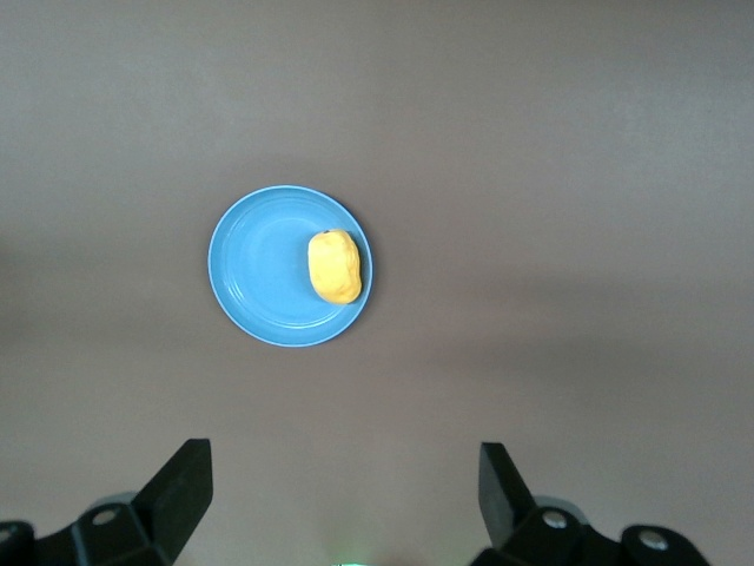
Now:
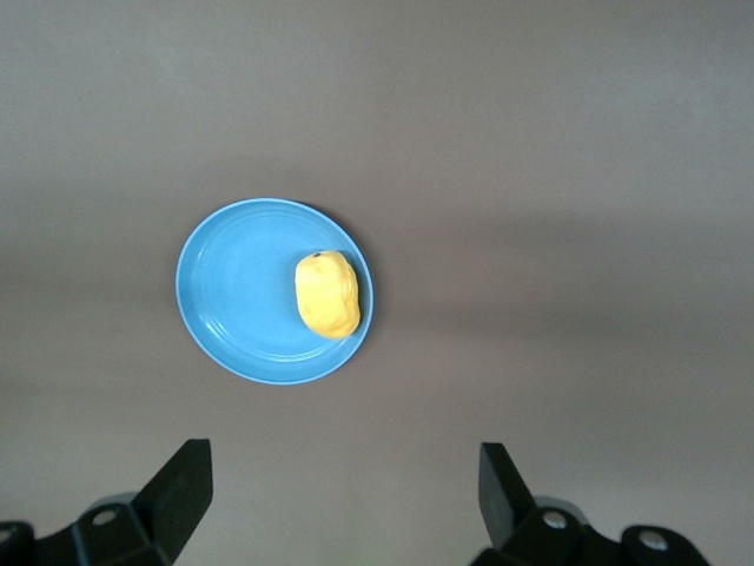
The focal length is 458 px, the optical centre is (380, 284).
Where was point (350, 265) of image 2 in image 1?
[354, 242]
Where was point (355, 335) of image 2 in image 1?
[356, 303]
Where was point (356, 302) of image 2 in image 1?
[358, 272]
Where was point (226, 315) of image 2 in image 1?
[248, 286]
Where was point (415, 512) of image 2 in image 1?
[406, 470]
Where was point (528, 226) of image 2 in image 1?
[499, 213]
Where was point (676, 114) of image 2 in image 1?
[613, 124]
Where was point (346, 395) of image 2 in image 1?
[347, 359]
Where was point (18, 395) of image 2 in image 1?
[61, 358]
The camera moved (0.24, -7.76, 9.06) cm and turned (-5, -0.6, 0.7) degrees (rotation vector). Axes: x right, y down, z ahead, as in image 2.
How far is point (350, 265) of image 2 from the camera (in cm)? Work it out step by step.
In image 1: (354, 242)
Lens distortion: small
Corrected for the turn = (354, 242) rotated by (5, 0.6, -0.7) degrees = (358, 202)
Parallax in y = 202 - 265 = -63 px
Pixels from centre = 202 - 284 = -82 px
Depth = (focal length * move down - pixels from centre * move ahead) / parallax = (458 * (-7.76) - (-82) * 9.06) / (-63) = (-3554.08 - (-742.92)) / (-63) = -2811.16 / (-63) = 44.6 cm
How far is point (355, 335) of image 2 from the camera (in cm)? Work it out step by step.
In image 1: (356, 303)
Lens distortion: small
Corrected for the turn = (356, 303) rotated by (5, 0.6, -0.7) degrees = (361, 263)
Parallax in y = 263 - 335 = -72 px
Pixels from centre = 263 - 284 = -21 px
Depth = (focal length * move down - pixels from centre * move ahead) / parallax = (458 * (-7.76) - (-21) * 9.06) / (-72) = (-3554.08 - (-190.26)) / (-72) = -3363.82 / (-72) = 46.7 cm
